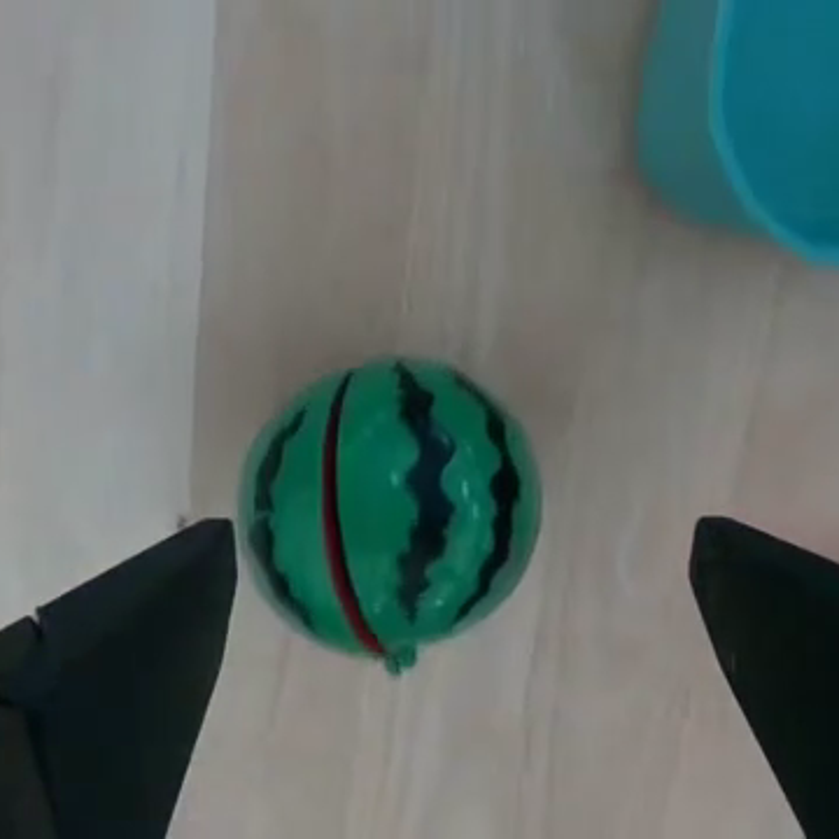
Grasp planning: width of the dark green striped melon ball at (388, 476) (m)? A rough figure will do. Digits only.
Answer: 0.06
